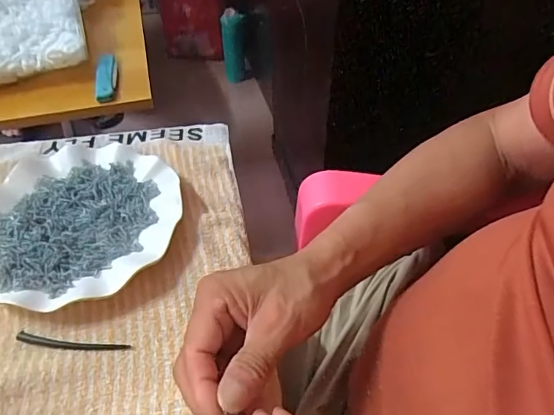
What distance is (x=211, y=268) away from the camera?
386 millimetres

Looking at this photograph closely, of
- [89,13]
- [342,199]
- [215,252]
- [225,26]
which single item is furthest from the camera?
[225,26]

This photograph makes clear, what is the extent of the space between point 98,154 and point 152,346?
216mm

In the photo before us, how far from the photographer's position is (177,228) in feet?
1.312

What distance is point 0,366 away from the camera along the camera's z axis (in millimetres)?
334

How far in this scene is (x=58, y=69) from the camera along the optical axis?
589 mm

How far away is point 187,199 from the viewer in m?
0.436

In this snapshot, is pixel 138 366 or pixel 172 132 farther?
pixel 172 132

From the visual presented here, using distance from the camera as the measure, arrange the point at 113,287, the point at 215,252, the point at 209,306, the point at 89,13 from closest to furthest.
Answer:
the point at 209,306 < the point at 113,287 < the point at 215,252 < the point at 89,13

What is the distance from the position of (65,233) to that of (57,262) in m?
0.032

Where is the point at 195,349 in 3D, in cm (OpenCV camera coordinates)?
(-4.9, 8.4, 27.2)

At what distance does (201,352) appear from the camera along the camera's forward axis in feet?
0.892

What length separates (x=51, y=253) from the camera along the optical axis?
0.382m

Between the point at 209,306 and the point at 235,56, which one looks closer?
the point at 209,306

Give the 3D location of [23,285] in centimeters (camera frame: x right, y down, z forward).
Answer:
(-19.9, 6.1, 35.7)

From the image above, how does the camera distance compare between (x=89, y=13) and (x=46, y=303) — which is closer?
(x=46, y=303)

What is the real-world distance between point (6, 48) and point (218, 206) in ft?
1.218

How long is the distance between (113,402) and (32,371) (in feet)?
0.212

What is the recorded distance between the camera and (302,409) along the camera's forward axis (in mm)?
366

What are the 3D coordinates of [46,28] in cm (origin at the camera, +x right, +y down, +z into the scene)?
(-29.9, -23.2, 59.1)

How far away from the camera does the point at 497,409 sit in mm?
231

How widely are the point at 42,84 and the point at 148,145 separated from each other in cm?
21.2

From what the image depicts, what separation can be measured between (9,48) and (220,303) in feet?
1.623
